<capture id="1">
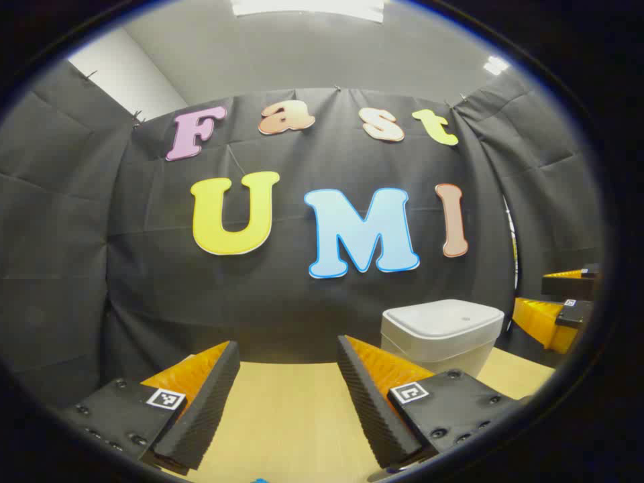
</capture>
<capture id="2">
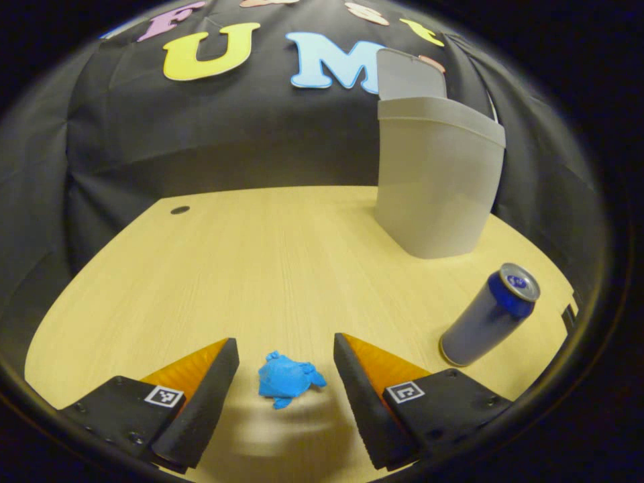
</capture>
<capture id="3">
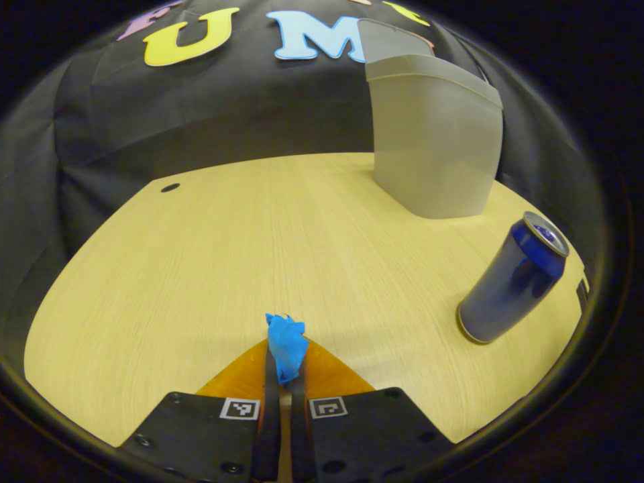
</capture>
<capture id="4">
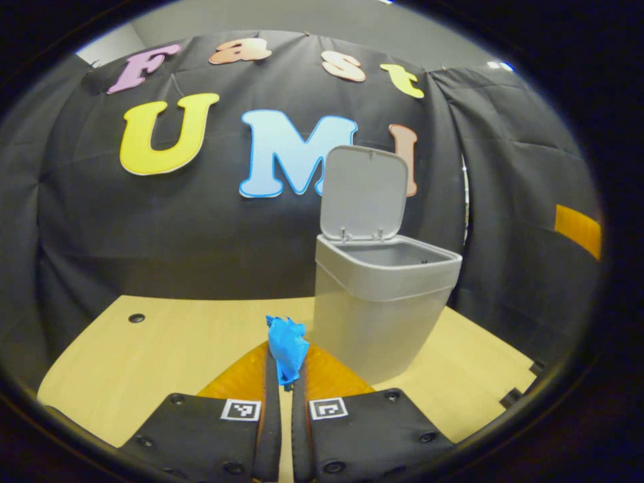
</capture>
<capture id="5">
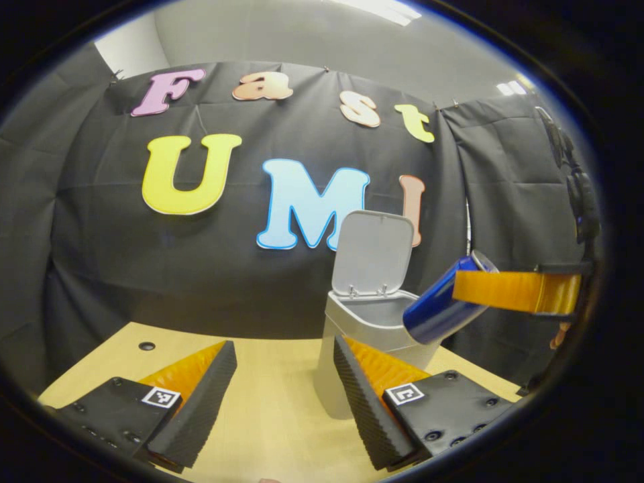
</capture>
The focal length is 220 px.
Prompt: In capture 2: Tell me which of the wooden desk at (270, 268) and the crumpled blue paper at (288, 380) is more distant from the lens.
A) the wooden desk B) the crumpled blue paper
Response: A) the wooden desk

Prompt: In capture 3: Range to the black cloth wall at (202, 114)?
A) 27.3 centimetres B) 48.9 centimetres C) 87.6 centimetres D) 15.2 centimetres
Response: B) 48.9 centimetres

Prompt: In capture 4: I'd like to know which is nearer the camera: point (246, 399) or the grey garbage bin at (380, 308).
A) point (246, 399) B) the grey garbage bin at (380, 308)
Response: A) point (246, 399)

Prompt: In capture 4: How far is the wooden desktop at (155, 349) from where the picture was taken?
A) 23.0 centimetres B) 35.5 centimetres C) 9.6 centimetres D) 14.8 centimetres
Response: B) 35.5 centimetres

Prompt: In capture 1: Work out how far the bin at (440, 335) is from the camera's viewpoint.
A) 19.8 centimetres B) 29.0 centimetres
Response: B) 29.0 centimetres

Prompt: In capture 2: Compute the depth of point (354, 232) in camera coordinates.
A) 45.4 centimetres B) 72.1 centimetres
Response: A) 45.4 centimetres

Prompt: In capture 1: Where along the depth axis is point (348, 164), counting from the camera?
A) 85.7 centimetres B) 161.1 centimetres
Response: A) 85.7 centimetres

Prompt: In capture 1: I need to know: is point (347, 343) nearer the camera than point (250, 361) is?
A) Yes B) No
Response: A) Yes

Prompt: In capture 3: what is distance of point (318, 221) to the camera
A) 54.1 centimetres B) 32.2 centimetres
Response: B) 32.2 centimetres

